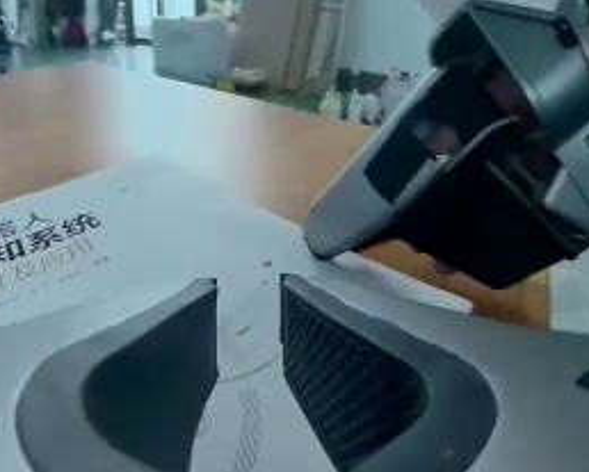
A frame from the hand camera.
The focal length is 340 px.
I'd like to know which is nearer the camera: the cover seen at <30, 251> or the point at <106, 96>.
cover seen at <30, 251>

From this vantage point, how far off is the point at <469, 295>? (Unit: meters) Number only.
0.2

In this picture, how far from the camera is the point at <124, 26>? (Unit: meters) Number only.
3.6

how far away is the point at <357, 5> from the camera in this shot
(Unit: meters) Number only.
2.0

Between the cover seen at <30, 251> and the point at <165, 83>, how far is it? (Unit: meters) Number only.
0.5

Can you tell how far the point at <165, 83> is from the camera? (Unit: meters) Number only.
0.6

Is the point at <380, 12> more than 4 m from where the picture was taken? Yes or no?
no

